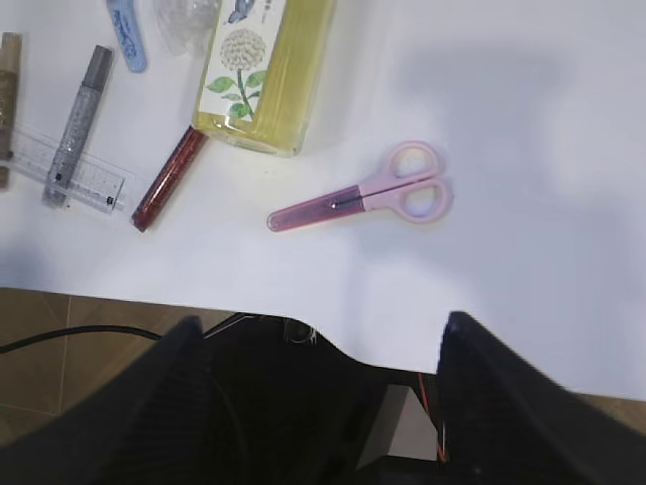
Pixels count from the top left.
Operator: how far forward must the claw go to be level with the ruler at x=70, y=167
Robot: 27.6 cm from the fingertips.
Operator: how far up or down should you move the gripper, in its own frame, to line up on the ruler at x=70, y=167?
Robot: You'd move 4.7 cm down.
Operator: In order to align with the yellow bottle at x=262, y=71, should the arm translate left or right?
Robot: Left for the yellow bottle at x=262, y=71.
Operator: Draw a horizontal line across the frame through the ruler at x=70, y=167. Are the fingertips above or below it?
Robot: In the frame, the fingertips are below the ruler at x=70, y=167.
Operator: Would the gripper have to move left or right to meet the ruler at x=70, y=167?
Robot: Left, that's it.
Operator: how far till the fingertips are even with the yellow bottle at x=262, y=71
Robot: 20.3 cm more.
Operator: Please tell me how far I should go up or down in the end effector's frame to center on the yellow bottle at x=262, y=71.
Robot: Nudge it 3.4 cm up.
